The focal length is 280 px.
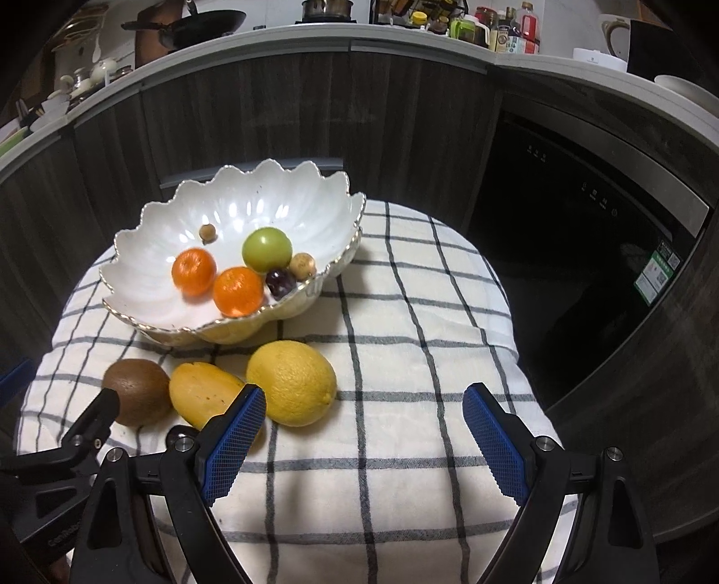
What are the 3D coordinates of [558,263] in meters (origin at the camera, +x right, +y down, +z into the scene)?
(0.382, -0.089, 0.441)

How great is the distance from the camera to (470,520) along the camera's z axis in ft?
0.441

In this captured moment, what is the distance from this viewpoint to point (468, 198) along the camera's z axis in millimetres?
782

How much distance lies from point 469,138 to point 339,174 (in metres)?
0.572

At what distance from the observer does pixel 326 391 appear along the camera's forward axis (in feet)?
0.529

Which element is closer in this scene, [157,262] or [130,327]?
[130,327]

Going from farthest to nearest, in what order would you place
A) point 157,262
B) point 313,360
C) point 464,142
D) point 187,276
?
point 464,142
point 157,262
point 187,276
point 313,360

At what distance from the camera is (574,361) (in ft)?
1.312

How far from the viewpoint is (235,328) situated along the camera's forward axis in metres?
0.165

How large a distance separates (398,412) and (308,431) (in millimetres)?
66

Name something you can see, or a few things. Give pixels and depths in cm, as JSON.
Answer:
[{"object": "kiwi", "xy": [134, 391], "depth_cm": 13.8}, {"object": "mango", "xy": [204, 394], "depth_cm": 15.5}, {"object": "lemon", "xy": [291, 382], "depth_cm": 15.3}, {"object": "black appliance door", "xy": [584, 234], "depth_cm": 35.5}, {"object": "white scalloped bowl", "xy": [315, 197], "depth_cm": 31.5}]

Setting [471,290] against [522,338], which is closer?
[471,290]

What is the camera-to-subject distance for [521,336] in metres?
0.588

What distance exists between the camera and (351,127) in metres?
0.609

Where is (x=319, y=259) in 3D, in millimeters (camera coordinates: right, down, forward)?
(-44, -49, 275)

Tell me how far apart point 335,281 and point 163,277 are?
20.2 cm

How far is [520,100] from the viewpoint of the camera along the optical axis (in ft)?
1.421

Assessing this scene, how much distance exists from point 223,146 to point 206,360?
26.85 inches
